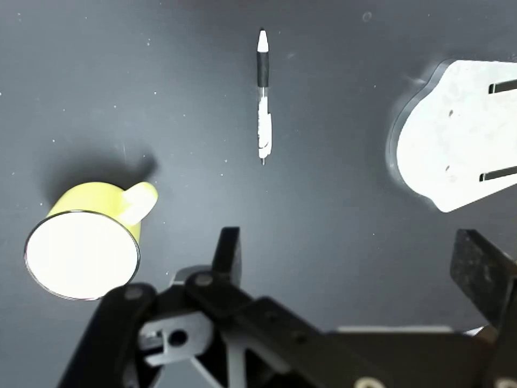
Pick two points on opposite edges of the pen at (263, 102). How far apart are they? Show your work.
Actual size ≈ 13.7 cm
Endpoints: (263, 29), (264, 161)
Apparent size = √((264 − 263)² + (161 − 29)²) = 132 px
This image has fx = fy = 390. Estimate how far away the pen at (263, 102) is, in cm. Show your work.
Depth = focal length × actual size ÷ apparent size = 390 × 13.7 ÷ 132 = 40.5 cm
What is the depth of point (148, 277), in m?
0.478
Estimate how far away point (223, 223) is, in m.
0.471
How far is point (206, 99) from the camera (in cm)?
41.0
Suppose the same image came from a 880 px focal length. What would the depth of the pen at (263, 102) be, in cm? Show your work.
Depth = focal length × actual size ÷ apparent size = 880 × 13.7 ÷ 132 = 91.3 cm
